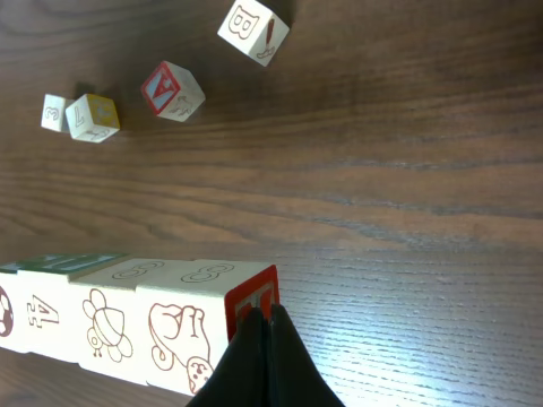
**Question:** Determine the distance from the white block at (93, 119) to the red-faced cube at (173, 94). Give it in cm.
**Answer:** About 8.9 centimeters.

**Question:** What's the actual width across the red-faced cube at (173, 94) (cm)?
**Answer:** About 4.0 centimeters.

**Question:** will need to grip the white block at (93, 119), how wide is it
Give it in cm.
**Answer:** About 4.1 centimeters.

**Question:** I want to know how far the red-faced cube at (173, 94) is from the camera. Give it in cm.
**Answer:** About 26.3 centimeters.

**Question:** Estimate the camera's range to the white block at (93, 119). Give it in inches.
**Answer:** About 12.1 inches.

